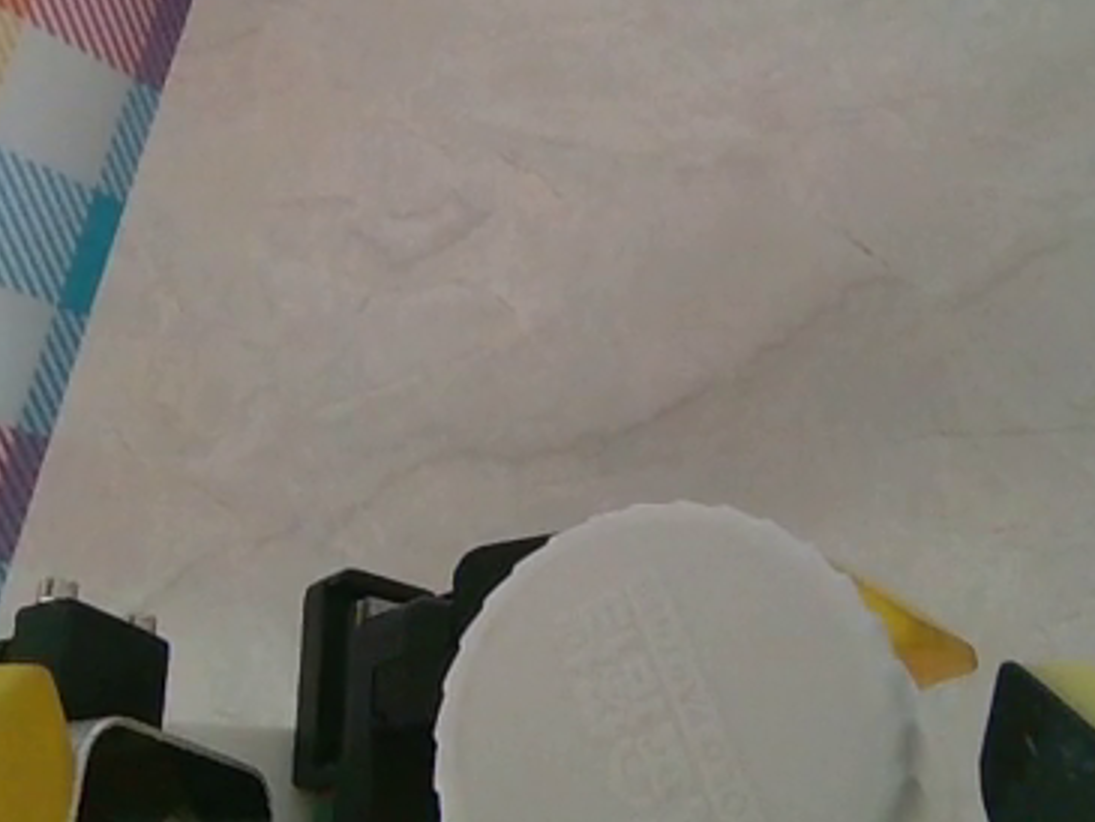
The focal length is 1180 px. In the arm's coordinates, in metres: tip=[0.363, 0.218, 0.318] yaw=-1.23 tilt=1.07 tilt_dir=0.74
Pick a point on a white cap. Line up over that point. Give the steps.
White cap: pixel (691, 814)
Where the gripper would land: (532, 725)
Error right in the image ≈ 0.013 m
Error up in the image ≈ -0.007 m
Image right, in the arm's axes = (cos(yaw), sin(yaw)) = (cos(-1.23), sin(-1.23)) = (0.334, -0.942)
Image up, in the arm's axes = (-sin(yaw), cos(yaw)) = (0.942, 0.334)
Move = error right × image right + error up × image up = 0.013 × (0.334, -0.942) + (-0.007) × (0.942, 0.334) = (-0.002, -0.015) m
Target = tip + move = (0.363, 0.218) + (-0.002, -0.015) = (0.361, 0.203) m
Distance to move = √((-0.002)² + (-0.015)²) = 0.015 m
Lined up already (within 0.02 m)? 0.015 < 0.02, so yes
